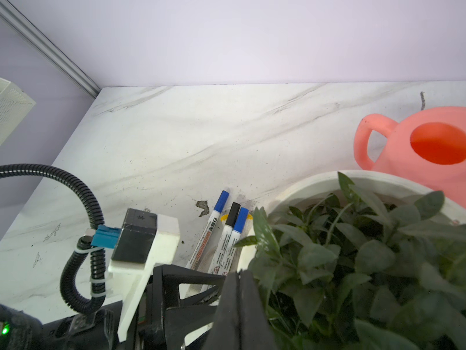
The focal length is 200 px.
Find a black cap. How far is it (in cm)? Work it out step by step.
Pixel: (232, 216)
Edge pixels: (229, 225), (237, 203)
Size in pixels = sqrt((237 - 229)^2 + (225 - 203)^2) = 23 px
Physical size: about 3.4 cm
Distance from the camera = focal length * physical size / size in pixels = 200 * 3.4 / 23 = 29.6 cm
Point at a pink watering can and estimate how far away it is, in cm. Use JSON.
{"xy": [453, 148], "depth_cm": 16.5}
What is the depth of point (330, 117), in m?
0.337
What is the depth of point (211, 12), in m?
0.334
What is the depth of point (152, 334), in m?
0.158
